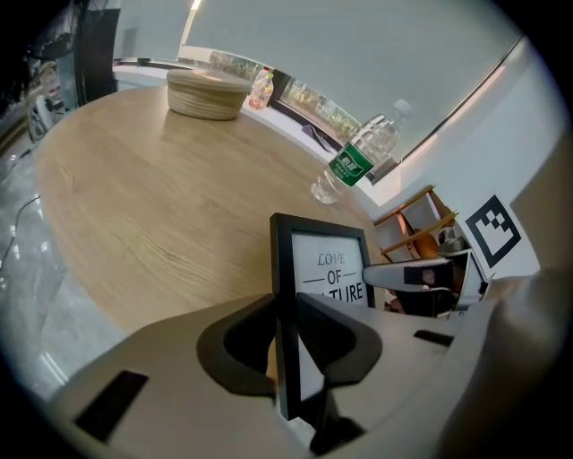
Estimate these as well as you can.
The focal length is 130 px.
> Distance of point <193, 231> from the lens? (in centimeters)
Roughly 13.9 cm.
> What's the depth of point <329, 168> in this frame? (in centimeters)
The camera is 25.4 cm from point <329, 168>.
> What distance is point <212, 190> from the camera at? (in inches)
Roughly 6.9 in.
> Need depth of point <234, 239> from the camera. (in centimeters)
The camera is 16.1 cm from point <234, 239>.
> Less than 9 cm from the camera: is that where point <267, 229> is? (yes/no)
no
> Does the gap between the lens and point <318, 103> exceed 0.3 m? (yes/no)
yes
